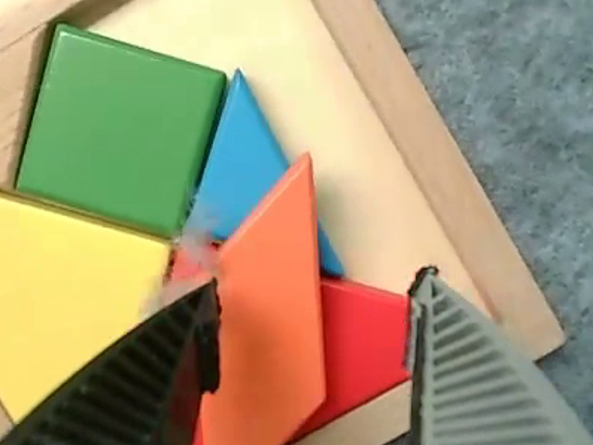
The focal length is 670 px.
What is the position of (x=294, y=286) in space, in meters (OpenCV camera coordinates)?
(0.000, 0.012, 0.130)

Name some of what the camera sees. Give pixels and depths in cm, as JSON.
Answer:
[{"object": "square wooden tray", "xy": [407, 100], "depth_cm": 13.8}, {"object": "green square", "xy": [121, 131], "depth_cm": 13.5}, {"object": "orange parallelogram", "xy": [265, 323], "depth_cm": 13.4}, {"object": "yellow triangle", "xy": [21, 279], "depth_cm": 13.8}, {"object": "blue triangle", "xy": [245, 165], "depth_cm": 13.7}]

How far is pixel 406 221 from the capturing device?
14.7 cm

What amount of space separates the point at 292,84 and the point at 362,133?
0.02m

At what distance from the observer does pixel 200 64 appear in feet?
0.44

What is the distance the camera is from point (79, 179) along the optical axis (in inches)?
5.36

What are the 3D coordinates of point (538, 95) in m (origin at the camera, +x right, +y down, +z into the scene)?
(0.052, -0.027, 0.147)

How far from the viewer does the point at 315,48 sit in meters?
0.14

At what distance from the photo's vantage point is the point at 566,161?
14.9 centimetres

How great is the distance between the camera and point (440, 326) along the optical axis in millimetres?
111

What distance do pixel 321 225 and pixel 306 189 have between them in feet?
0.07

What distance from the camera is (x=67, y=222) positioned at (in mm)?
137

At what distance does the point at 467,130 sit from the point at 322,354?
0.06m

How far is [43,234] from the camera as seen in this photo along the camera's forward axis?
137mm

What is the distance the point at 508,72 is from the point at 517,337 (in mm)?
56
